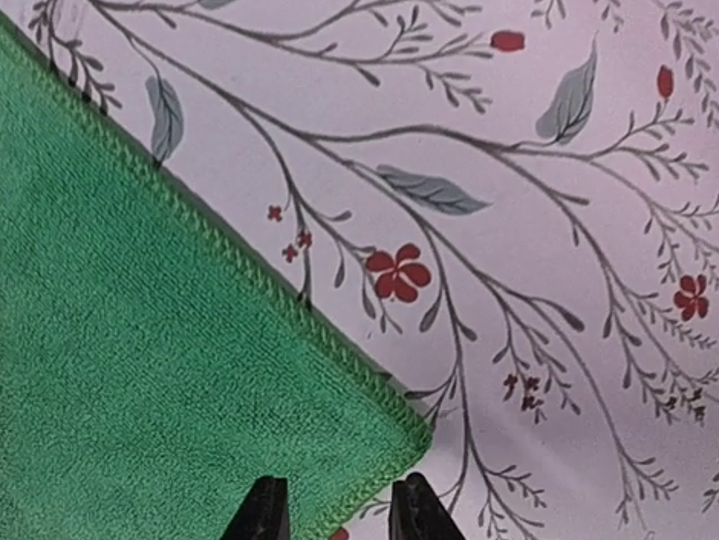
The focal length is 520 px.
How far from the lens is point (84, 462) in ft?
0.451

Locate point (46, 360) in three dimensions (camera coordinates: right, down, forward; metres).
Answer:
(-0.092, 0.028, 0.134)

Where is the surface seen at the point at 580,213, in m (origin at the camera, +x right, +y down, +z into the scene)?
(0.060, -0.014, 0.131)

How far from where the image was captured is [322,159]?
0.129m

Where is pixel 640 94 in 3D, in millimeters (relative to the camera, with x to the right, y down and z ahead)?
(80, -48, 128)

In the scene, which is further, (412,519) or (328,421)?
(328,421)

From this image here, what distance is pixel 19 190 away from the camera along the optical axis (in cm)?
12.8

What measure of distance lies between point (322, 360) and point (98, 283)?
65 mm

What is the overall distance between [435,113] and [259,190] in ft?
0.161

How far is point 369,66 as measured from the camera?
0.414ft

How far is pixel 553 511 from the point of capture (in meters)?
0.142

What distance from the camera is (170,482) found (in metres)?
0.138

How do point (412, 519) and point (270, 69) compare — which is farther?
point (270, 69)

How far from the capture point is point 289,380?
0.134 m

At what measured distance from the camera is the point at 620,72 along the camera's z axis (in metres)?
0.127

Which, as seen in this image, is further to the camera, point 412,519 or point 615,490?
point 615,490

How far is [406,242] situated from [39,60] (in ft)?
0.390

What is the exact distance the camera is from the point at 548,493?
0.462 ft

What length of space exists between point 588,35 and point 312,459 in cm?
14.0

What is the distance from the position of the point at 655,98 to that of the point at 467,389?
98mm

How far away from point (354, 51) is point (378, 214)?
0.043 meters
